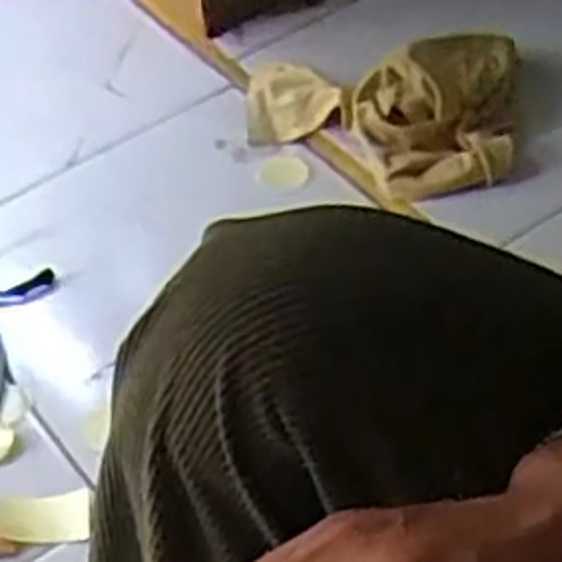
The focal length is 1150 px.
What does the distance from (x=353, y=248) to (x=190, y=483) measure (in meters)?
0.107

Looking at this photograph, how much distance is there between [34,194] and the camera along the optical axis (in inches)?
47.65

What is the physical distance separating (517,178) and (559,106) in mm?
110

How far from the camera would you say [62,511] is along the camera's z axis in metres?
0.935

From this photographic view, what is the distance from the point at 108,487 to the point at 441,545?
0.217 metres

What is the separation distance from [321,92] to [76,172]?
268mm

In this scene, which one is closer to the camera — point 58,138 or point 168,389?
point 168,389

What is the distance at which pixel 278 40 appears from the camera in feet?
4.397

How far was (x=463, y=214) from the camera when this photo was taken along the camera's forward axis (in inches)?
43.06

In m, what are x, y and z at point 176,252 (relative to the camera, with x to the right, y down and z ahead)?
(-0.104, -0.027, 1.158)

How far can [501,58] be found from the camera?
1.205m

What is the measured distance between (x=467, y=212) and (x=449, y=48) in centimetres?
18.5

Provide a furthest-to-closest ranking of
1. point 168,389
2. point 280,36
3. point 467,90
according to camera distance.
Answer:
1. point 280,36
2. point 467,90
3. point 168,389

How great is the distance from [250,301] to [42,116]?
35.60 inches

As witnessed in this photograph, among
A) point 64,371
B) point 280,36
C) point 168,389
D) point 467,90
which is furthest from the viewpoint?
point 280,36

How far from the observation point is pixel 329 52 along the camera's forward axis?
1355mm

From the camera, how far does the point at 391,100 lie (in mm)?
1147

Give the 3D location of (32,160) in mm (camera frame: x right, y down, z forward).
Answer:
(-259, -124, 1233)

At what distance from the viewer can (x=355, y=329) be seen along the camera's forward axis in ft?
1.486

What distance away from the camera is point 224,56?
132.6 centimetres

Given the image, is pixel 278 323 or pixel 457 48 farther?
pixel 457 48

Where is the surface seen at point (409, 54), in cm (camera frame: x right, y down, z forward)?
(12.5, -21.6, 114.8)

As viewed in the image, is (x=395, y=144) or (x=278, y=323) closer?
(x=278, y=323)
